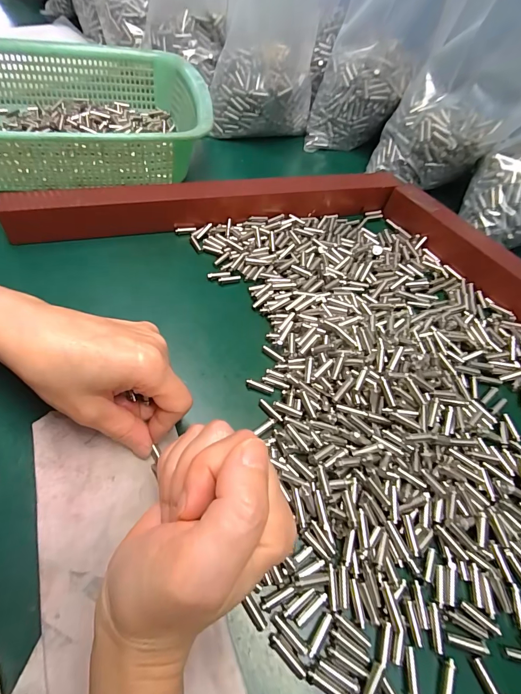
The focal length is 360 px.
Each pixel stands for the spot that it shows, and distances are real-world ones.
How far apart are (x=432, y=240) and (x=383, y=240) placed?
0.05 metres

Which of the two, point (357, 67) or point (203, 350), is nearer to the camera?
point (203, 350)

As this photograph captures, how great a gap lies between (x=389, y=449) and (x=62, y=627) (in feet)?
0.68

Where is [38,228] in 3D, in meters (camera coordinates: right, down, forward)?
(-0.202, -0.109, 0.296)

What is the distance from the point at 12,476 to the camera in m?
0.21

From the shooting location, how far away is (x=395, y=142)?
0.41 m

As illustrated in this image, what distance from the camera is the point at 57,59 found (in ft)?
1.24

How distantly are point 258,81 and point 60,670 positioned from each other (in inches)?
20.79

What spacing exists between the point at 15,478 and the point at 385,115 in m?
0.54

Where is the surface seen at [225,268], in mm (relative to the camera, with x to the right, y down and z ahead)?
(-35, -77, 326)

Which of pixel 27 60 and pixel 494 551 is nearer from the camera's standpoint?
pixel 494 551

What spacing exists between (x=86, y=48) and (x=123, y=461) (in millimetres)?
481

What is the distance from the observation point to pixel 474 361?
0.31 m

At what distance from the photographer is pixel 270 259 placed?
342mm

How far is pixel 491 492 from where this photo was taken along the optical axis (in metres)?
0.26

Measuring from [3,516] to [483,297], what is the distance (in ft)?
1.37

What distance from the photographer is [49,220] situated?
293mm

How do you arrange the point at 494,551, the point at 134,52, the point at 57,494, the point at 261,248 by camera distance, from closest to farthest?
the point at 57,494, the point at 494,551, the point at 261,248, the point at 134,52

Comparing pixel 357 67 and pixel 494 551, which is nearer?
pixel 494 551

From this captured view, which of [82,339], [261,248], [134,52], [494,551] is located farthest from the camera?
[134,52]

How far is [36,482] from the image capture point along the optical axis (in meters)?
0.21

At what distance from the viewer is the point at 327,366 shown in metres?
0.27

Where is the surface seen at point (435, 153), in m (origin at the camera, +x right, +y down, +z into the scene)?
(0.189, -0.217, 0.392)
